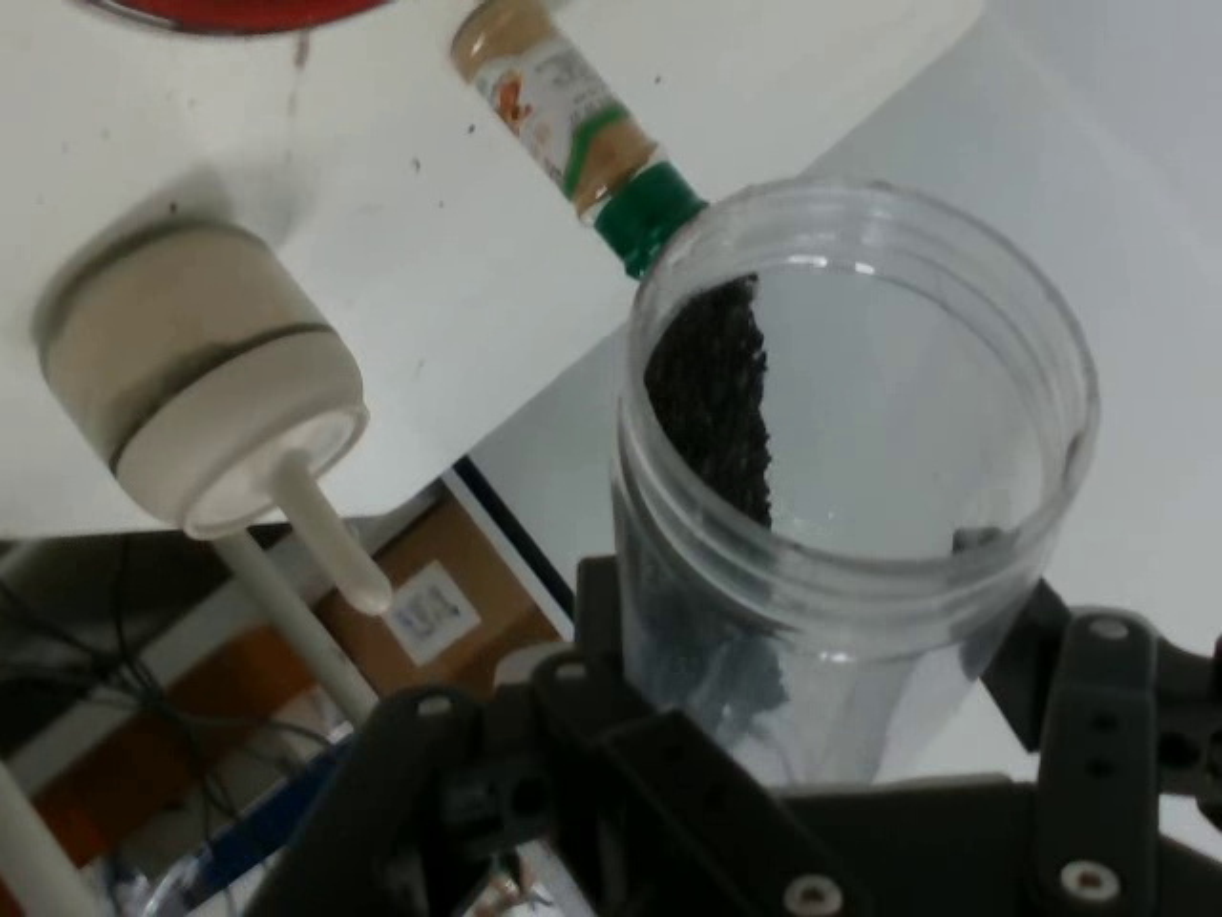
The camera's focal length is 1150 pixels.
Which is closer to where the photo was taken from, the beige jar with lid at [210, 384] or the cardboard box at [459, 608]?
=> beige jar with lid
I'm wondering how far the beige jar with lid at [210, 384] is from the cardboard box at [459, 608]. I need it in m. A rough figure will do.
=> 1.09
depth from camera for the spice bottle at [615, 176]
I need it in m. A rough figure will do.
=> 0.37
